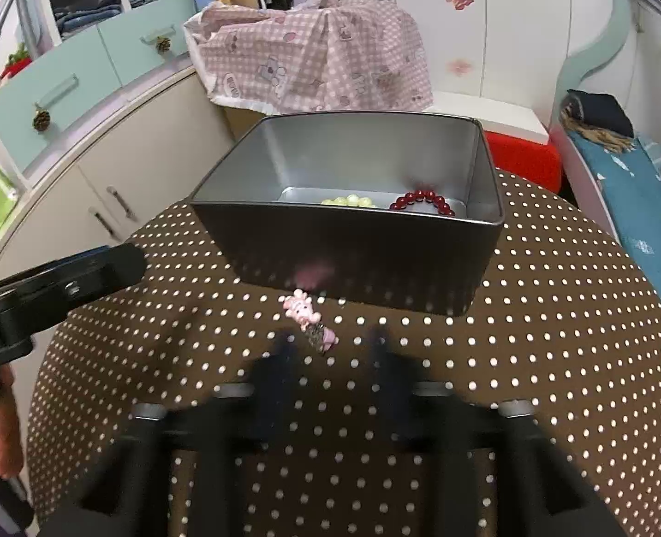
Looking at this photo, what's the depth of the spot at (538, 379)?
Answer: 110 millimeters
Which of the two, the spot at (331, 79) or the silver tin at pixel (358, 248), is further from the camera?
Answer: The spot at (331, 79)
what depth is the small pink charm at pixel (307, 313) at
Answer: 151 millimeters
